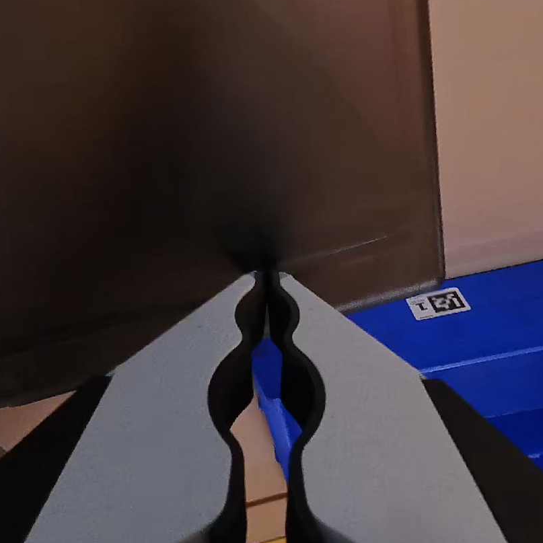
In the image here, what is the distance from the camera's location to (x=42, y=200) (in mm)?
137

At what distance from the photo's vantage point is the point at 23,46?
118 millimetres

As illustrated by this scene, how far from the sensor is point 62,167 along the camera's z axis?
13.3cm

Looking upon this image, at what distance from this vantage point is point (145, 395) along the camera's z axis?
88 millimetres

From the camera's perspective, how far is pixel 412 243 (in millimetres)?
156

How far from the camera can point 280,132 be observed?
13.4 centimetres

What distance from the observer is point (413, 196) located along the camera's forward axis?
14.8 centimetres

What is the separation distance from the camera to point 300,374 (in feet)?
0.325
